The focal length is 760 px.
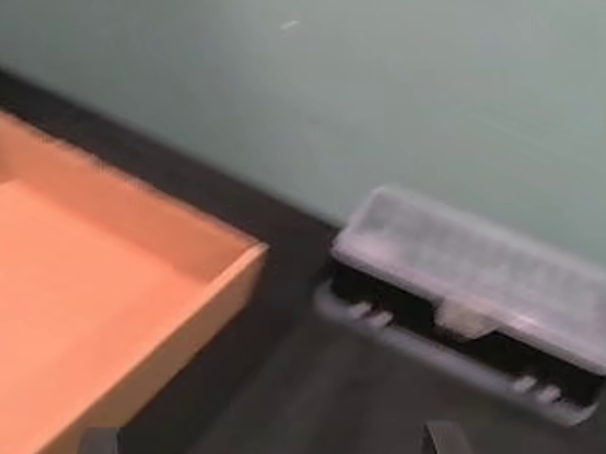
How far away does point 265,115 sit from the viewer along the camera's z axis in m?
0.835

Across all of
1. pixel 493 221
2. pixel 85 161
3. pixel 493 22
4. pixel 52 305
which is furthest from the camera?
pixel 493 221

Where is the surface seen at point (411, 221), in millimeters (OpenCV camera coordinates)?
(63, -4, 459)

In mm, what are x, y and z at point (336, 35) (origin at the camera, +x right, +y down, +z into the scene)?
(33, -195, 767)

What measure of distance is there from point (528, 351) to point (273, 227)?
17.9cm

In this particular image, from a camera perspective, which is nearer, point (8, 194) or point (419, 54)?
point (8, 194)

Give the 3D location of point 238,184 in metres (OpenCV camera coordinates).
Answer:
(-0.047, -0.031, 0.542)

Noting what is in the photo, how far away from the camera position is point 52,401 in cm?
32.3

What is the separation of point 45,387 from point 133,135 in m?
0.270

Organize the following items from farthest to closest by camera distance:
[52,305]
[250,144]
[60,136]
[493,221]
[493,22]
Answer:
[250,144] > [493,221] > [493,22] > [60,136] > [52,305]

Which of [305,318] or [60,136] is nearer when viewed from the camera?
[305,318]

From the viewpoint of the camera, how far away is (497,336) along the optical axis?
41.4 centimetres

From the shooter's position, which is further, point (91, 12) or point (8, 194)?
point (91, 12)

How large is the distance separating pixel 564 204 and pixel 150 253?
0.457m

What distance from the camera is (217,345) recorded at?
1.282 feet

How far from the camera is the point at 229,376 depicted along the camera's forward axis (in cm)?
37.6

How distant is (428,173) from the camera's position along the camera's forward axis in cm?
78.7

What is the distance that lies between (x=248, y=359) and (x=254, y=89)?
49.0cm

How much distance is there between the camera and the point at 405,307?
16.61 inches

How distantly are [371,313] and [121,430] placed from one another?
0.160 m

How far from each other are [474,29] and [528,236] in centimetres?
20.9

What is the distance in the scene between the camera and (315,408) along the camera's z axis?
14.77 inches

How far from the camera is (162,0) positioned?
2.723ft
